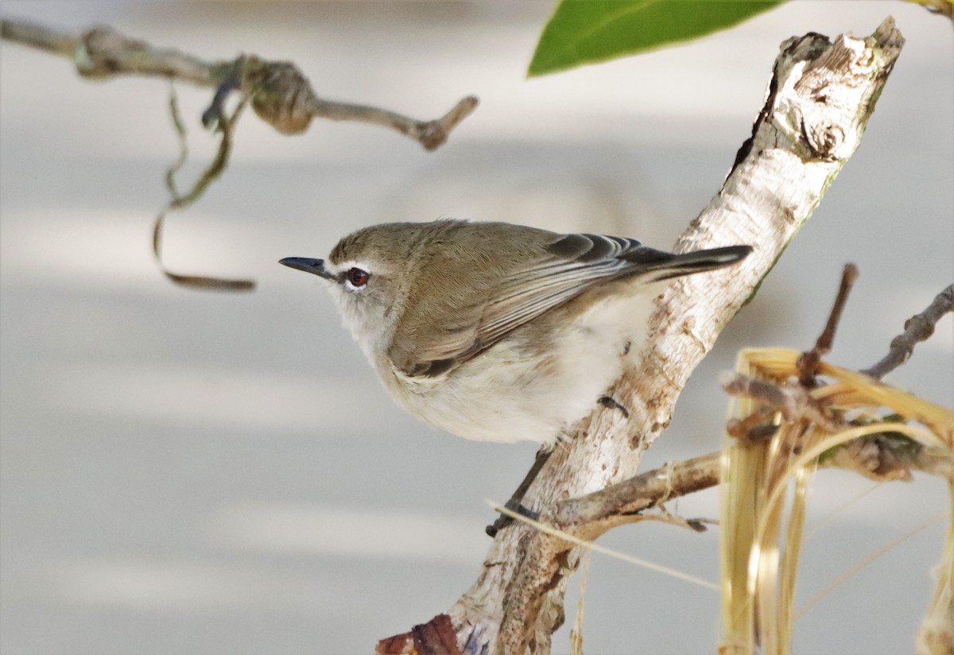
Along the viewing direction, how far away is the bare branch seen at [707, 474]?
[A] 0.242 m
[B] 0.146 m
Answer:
A
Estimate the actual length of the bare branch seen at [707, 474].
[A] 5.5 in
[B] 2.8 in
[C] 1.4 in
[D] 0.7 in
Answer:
B
